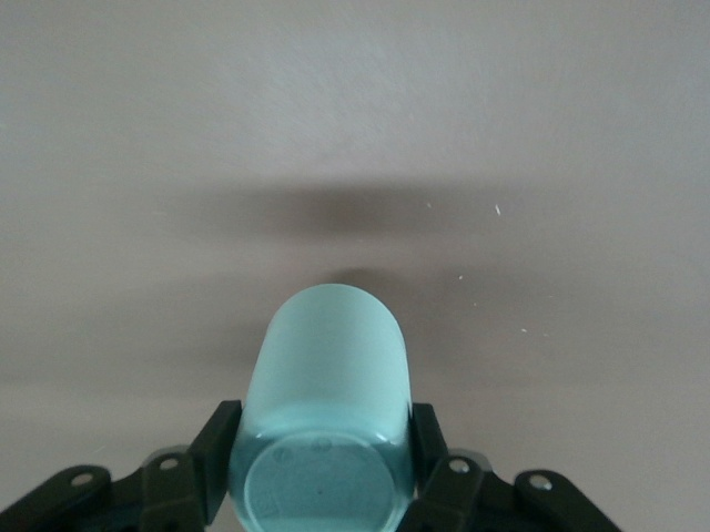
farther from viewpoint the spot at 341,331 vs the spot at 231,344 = the spot at 231,344
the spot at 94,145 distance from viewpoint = 238 millimetres
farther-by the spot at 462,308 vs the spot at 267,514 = 138 millimetres
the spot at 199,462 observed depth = 118 millimetres
